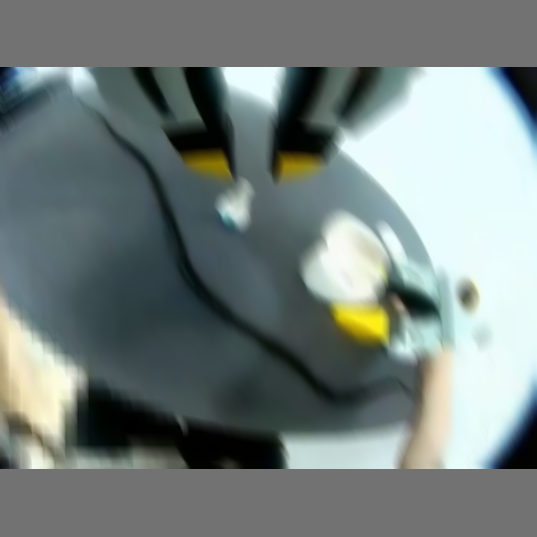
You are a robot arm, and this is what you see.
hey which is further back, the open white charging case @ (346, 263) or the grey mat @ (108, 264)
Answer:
The open white charging case.
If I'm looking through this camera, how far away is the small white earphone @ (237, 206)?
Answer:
12.5 cm.
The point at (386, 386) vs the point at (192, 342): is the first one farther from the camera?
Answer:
Yep.
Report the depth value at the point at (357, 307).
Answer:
13.5 cm.
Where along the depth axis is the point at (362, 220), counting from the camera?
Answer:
27.5 cm.
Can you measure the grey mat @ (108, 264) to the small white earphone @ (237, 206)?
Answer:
8.7 cm.
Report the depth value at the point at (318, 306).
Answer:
13.9 cm.
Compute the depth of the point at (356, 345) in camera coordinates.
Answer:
14.2 cm.
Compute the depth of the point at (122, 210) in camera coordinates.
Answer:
9.3 cm.
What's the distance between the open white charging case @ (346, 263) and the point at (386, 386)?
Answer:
13.8 cm.
